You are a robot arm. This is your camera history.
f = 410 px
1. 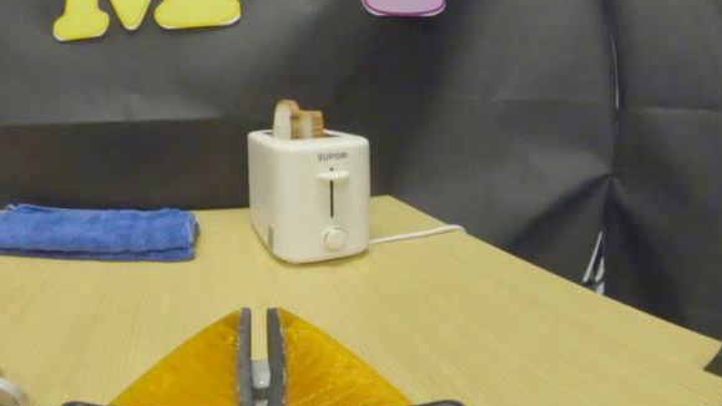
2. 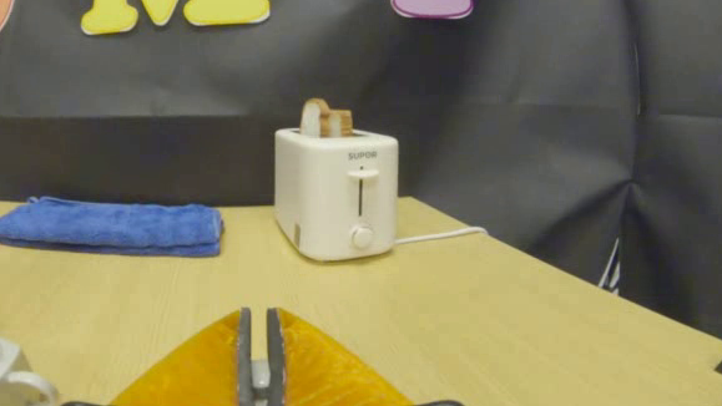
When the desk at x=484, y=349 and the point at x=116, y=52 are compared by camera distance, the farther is the point at x=116, y=52.
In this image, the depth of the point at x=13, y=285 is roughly 317 mm.
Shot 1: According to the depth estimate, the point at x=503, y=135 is 745 mm from the camera.
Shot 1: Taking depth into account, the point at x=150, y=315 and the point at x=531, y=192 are 699 mm apart.
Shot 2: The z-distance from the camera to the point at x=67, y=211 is 527 mm.
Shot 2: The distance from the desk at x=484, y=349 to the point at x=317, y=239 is 253 mm.
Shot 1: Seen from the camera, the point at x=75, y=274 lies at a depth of 393 mm.
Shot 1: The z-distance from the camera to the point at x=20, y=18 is 499 mm.
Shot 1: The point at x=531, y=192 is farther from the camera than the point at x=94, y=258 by 327 mm.
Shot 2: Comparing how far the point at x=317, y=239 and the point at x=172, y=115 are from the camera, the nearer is the point at x=317, y=239.
